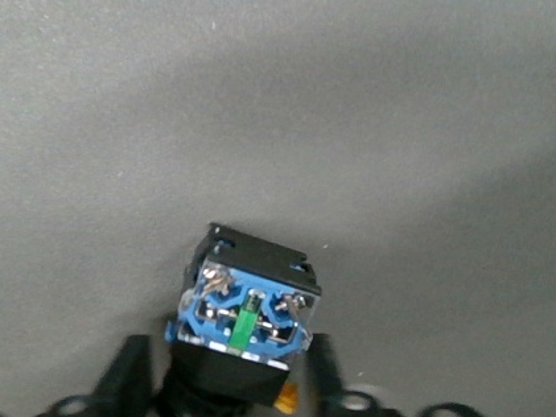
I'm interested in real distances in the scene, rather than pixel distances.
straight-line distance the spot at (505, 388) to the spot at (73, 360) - 152 millimetres.
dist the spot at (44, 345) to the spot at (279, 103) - 111 millimetres.
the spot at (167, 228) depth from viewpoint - 159 millimetres.
